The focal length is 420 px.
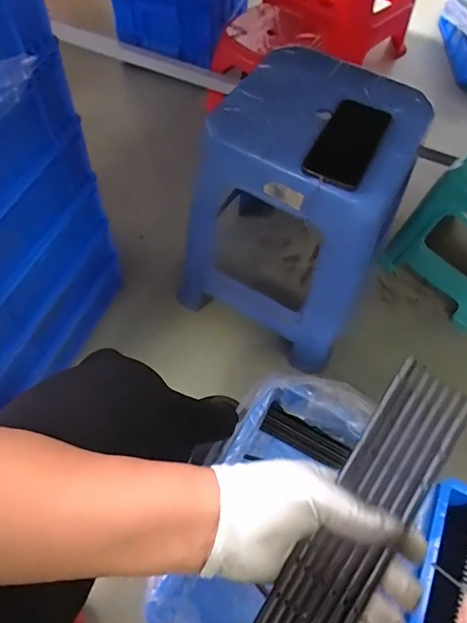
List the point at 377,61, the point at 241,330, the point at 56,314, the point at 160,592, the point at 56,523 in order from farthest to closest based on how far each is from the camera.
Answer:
the point at 377,61, the point at 241,330, the point at 56,314, the point at 160,592, the point at 56,523

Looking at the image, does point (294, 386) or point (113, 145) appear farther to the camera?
point (113, 145)

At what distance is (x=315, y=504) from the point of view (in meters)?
0.246

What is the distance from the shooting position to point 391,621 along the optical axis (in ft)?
0.843

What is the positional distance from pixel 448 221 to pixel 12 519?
3.456 ft

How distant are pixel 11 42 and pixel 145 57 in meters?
0.763

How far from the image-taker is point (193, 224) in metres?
0.702

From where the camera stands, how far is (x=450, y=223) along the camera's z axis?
100.1 centimetres

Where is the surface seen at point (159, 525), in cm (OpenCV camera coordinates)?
(-4.3, 12.5, 24.5)

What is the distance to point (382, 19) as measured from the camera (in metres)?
1.141

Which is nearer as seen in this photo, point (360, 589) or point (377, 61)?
point (360, 589)

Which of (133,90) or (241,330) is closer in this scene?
(241,330)

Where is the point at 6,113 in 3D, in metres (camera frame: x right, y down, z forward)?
(-0.240, -0.209, 0.444)

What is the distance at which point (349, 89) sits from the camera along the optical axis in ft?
2.026

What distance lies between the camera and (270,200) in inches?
22.79

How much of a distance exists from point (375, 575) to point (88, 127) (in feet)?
3.623

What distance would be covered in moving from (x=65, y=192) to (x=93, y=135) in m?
0.559

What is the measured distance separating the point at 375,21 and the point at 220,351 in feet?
3.307

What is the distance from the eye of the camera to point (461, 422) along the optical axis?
28.0 centimetres

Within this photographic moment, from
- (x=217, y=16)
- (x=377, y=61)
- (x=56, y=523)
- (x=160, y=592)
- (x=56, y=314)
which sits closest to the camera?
(x=56, y=523)

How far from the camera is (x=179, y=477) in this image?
25.7cm

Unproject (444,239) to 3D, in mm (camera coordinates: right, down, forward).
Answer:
(517, -175, 1023)

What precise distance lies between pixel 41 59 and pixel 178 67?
2.344ft
